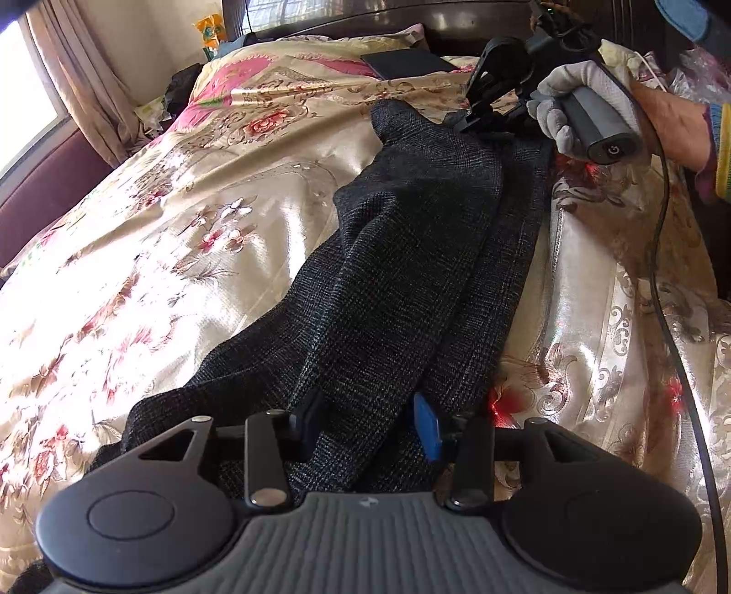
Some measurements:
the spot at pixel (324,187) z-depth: 33.7 centimetres
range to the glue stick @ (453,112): Glue stick not found
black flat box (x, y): (406,62)
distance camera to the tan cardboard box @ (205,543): Not in this picture
